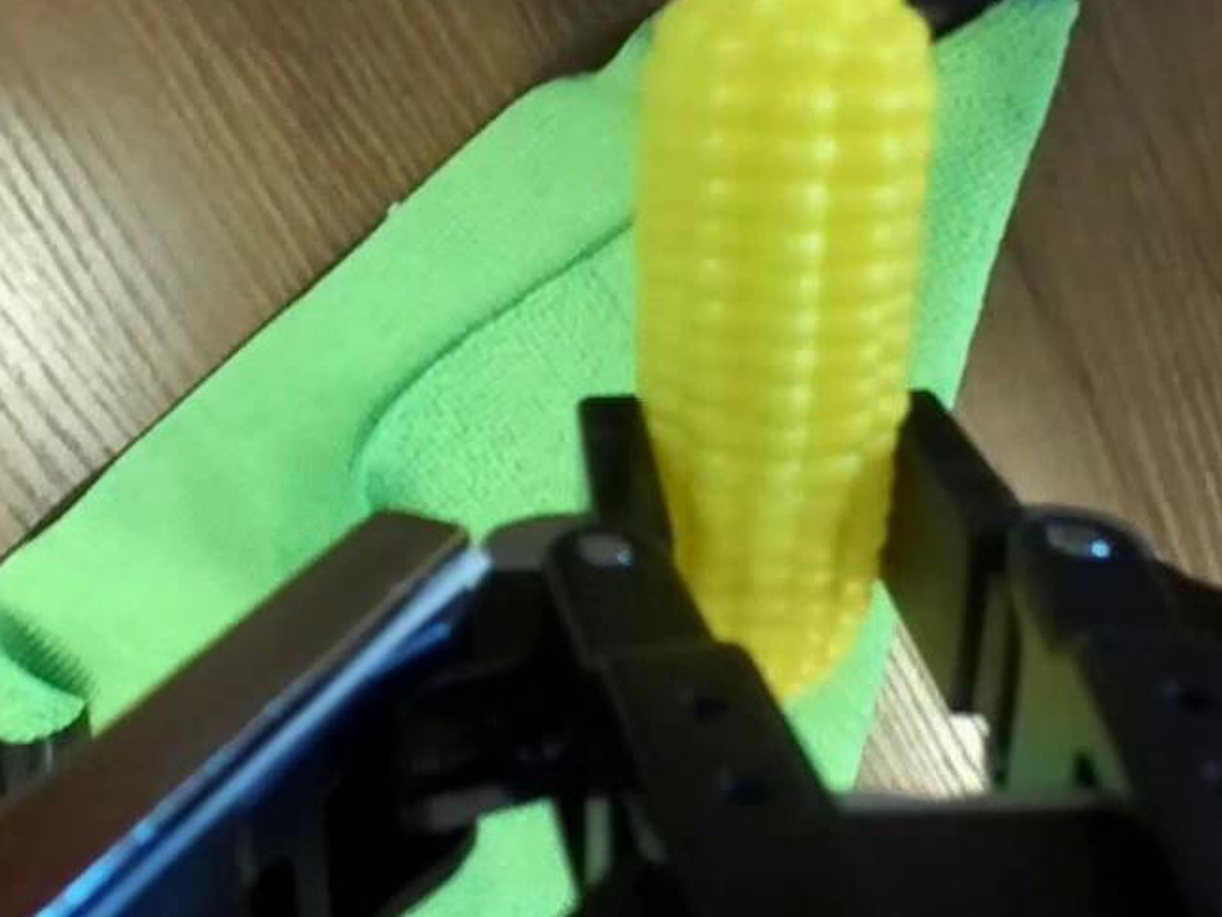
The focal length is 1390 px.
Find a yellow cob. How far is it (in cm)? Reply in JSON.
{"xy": [790, 86], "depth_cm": 14.0}
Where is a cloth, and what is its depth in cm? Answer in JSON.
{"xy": [395, 398], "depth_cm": 25.5}
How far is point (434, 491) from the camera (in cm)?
26.4
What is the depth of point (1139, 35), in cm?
26.0
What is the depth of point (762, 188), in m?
0.145
